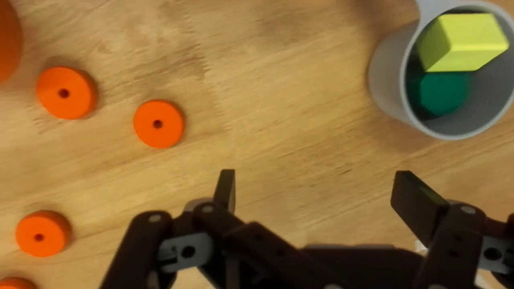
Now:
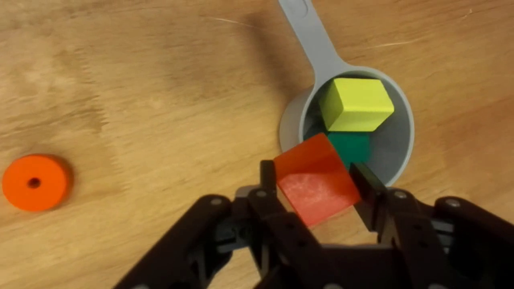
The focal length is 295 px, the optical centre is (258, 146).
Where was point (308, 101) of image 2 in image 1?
[411, 42]
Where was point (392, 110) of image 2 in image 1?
[505, 47]
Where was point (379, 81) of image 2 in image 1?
[490, 15]
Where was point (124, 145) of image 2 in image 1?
[224, 90]
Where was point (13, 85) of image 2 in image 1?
[131, 38]
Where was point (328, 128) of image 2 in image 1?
[427, 69]
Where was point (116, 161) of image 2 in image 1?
[218, 105]
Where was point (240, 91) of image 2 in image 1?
[329, 32]
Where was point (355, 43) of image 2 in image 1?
out of view
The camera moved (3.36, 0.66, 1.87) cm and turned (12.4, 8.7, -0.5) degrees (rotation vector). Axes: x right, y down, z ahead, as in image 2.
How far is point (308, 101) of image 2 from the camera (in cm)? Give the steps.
Same point in image 1: (411, 42)
Lens distortion: small
Corrected for the turn = (411, 42) rotated by (-12.4, -8.7, 0.5) degrees = (353, 115)
Parallax in x = 353 - 308 = 45 px
Pixels from centre = 353 - 258 = 95 px
Depth = (focal length · move right - pixels from centre · move ahead) / parallax = (295 · 3.36 - 95 · 1.87) / 45 = (991.2 - 177.65) / 45 = 813.55 / 45 = 18.1 cm
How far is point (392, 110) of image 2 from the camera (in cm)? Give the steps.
Same point in image 1: (505, 47)
Lens distortion: small
Corrected for the turn = (505, 47) rotated by (-12.4, -8.7, 0.5) degrees = (429, 122)
Parallax in x = 429 - 392 = 37 px
Pixels from centre = 429 - 258 = 171 px
Depth = (focal length · move right - pixels from centre · move ahead) / parallax = (295 · 3.36 - 171 · 1.87) / 37 = (991.2 - 319.77) / 37 = 671.43 / 37 = 18.1 cm
